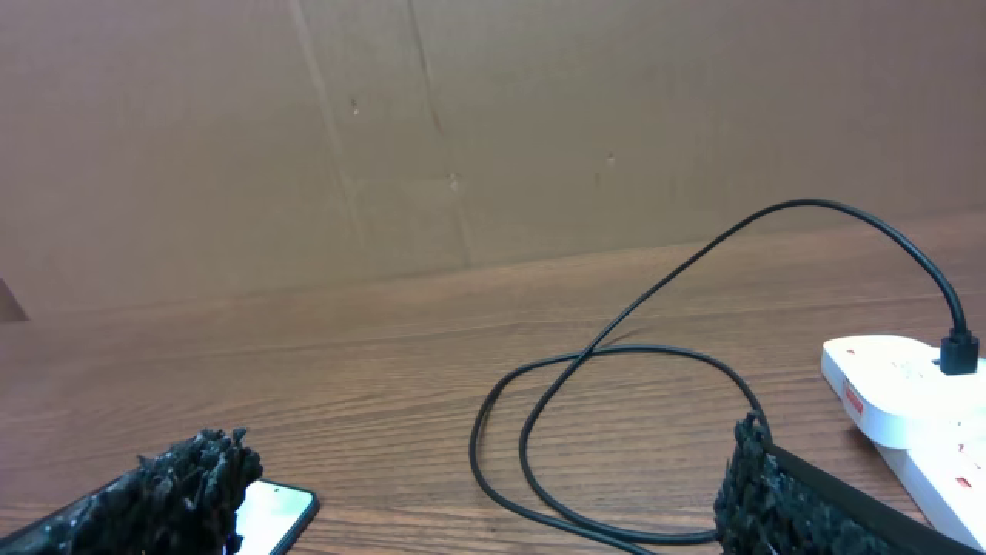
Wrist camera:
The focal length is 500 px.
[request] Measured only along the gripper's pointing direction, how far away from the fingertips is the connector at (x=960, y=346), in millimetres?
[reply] 140
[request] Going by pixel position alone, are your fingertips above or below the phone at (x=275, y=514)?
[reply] above
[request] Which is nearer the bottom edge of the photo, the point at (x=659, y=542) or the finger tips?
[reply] the point at (x=659, y=542)
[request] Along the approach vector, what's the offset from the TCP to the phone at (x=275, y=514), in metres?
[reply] 0.163
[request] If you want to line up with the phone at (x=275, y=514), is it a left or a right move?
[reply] left
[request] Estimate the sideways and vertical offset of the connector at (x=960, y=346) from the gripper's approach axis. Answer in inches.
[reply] right by 9.2, then down by 2.5
